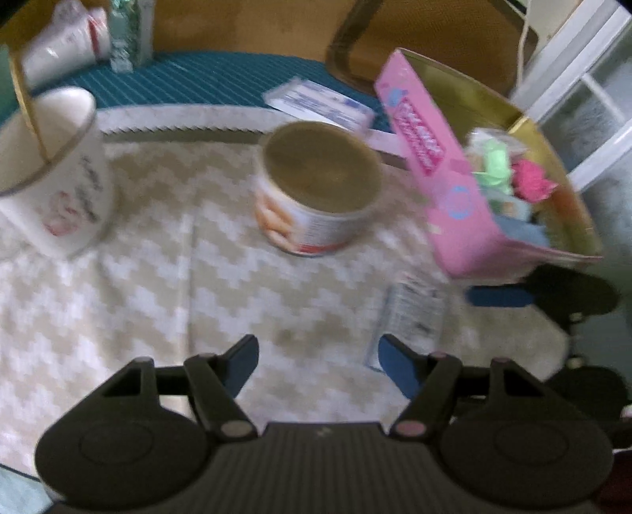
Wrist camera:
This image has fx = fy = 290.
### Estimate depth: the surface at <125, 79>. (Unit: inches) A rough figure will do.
9 inches

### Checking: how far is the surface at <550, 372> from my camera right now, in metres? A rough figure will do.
0.26 metres

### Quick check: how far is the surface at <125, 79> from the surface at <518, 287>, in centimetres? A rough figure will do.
46 centimetres

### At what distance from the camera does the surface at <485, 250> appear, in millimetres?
209 millimetres

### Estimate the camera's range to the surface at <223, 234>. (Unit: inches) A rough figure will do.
8 inches

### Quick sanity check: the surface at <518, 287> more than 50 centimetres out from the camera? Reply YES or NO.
NO

